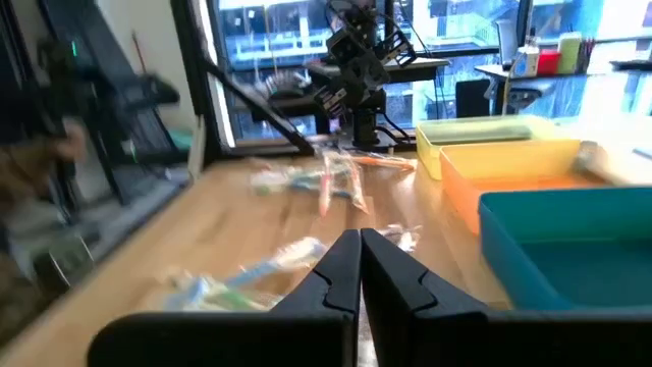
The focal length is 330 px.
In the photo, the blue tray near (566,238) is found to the right of the gripper.
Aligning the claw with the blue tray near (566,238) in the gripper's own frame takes 270 mm to the right and 144 mm down.
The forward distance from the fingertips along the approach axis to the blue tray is 251 mm.
